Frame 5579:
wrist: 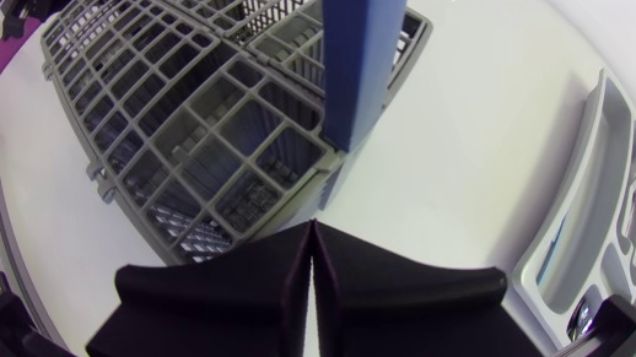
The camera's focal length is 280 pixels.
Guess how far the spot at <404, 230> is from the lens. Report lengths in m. 0.202 metres
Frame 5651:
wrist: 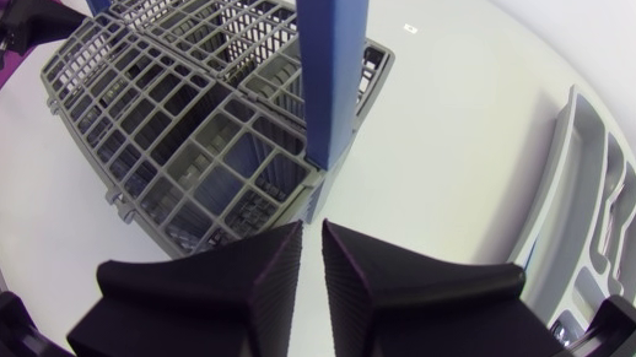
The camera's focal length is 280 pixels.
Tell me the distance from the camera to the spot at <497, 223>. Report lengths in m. 0.235 metres
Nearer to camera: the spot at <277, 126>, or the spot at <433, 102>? the spot at <277, 126>
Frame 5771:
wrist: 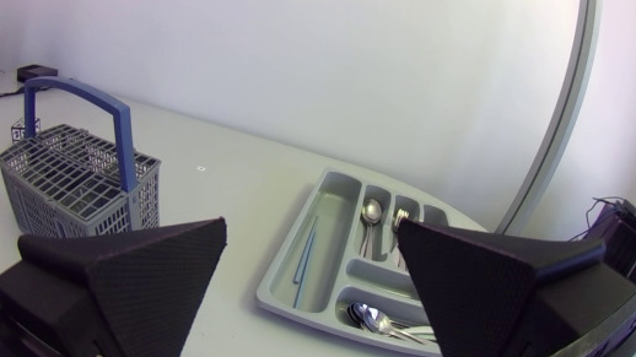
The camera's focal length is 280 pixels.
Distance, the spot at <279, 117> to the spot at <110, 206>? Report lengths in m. 0.603 metres
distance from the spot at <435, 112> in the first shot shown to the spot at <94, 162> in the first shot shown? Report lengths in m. 0.253 metres
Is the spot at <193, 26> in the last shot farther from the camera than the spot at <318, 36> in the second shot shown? yes
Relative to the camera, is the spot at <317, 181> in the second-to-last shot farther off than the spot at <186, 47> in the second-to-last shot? no
